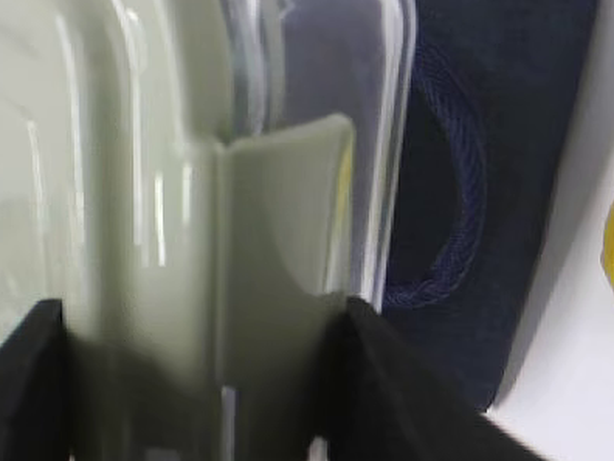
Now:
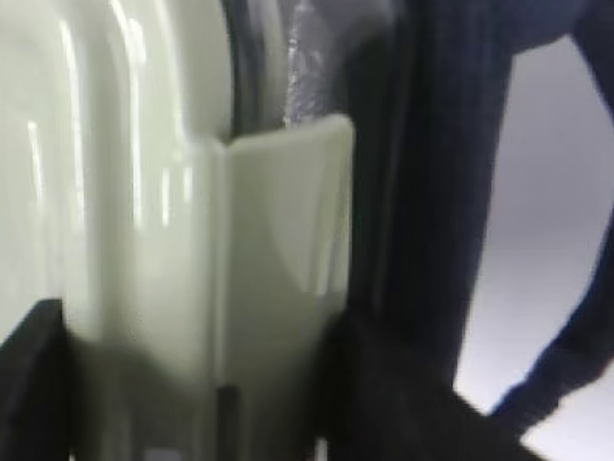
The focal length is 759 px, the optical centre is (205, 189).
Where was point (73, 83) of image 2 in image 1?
moved
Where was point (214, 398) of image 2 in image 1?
moved
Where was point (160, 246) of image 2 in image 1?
moved
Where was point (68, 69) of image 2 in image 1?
moved
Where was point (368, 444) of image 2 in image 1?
on the gripper
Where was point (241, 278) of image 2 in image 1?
moved
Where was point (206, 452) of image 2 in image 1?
moved
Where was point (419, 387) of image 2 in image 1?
on the gripper
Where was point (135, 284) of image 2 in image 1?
moved
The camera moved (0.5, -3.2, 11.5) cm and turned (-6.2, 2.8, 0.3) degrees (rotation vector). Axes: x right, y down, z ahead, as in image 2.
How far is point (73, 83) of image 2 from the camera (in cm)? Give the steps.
Same point in image 1: it moved, so can't triangulate
Depth ≈ 9.3 cm
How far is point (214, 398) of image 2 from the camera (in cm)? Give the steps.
Same point in image 1: it moved, so can't triangulate
Depth ≈ 9.5 cm
